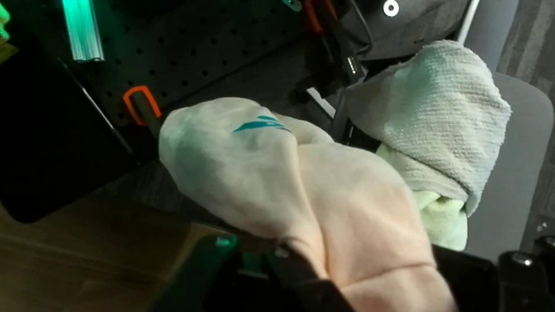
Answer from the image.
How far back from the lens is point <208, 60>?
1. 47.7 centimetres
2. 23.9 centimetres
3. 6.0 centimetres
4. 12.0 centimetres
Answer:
1. 47.7 centimetres
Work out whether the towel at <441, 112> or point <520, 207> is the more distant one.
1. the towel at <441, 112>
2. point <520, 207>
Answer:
2. point <520, 207>
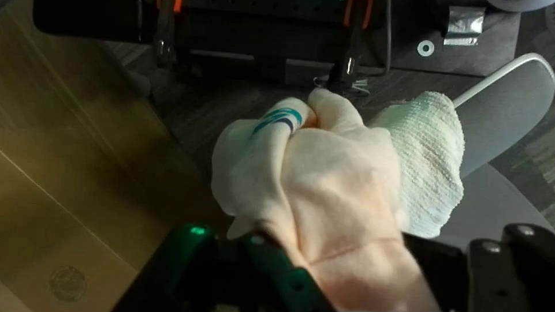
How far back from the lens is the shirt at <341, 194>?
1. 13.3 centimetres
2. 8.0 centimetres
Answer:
1. 13.3 centimetres
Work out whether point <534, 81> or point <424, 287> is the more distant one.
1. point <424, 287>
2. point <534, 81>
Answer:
2. point <534, 81>
